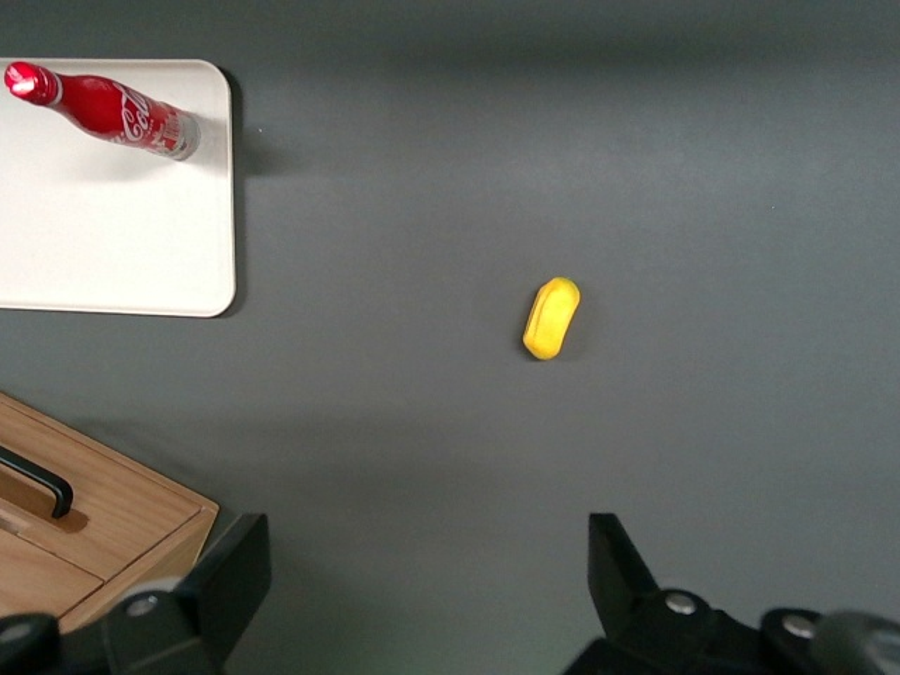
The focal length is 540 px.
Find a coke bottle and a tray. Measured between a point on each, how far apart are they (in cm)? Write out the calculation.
Coke bottle: at (103, 110), depth ≈ 45.1 cm
Tray: at (125, 241), depth ≈ 59.0 cm
Offset in the image plane ≈ 10.8 cm
Depth offset = 59.0 - 45.1 = 13.9 cm
Distance = √(offset in the image plane² + depth offset²) = √(10.8² + 13.9²) = 17.6 cm
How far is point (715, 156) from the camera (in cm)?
54.1
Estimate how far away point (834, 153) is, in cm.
53.3
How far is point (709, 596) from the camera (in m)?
0.609
